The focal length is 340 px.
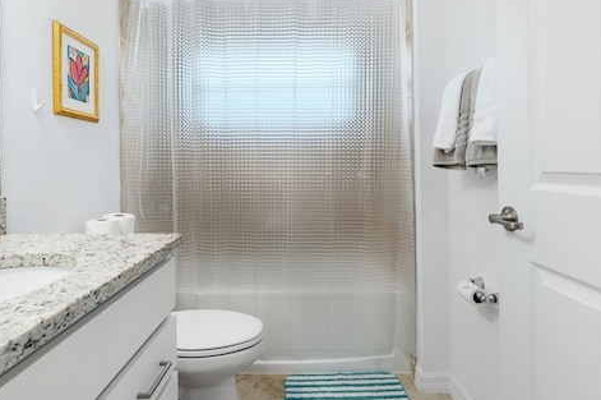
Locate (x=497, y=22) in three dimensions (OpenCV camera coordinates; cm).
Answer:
(56, -51, 98)

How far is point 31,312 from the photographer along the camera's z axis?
0.45 meters

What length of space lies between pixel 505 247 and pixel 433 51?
102cm

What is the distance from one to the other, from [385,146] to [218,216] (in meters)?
0.92

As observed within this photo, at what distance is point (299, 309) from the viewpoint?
1836 millimetres

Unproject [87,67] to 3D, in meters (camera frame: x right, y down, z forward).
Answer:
(-0.91, -0.57, 1.38)

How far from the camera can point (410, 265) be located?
1.78 metres

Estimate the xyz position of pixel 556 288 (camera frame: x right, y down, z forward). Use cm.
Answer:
(58, 20, 84)

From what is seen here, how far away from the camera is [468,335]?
60.8 inches

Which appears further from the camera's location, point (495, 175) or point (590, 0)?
point (495, 175)

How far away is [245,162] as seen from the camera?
5.62 ft

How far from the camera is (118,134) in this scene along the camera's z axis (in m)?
1.69

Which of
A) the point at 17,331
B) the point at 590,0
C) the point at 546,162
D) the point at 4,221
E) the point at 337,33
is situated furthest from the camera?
the point at 337,33

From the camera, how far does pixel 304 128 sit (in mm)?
1709

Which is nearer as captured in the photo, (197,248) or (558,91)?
(558,91)

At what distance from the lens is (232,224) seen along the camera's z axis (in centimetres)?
175

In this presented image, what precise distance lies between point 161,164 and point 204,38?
2.21 feet

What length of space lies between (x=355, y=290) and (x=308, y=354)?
1.38ft

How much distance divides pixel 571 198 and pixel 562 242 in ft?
0.33

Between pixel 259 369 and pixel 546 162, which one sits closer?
pixel 546 162

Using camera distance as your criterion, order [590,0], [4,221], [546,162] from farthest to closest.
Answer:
[4,221]
[546,162]
[590,0]

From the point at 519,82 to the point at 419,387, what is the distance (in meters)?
1.48

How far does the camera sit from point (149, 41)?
5.49ft
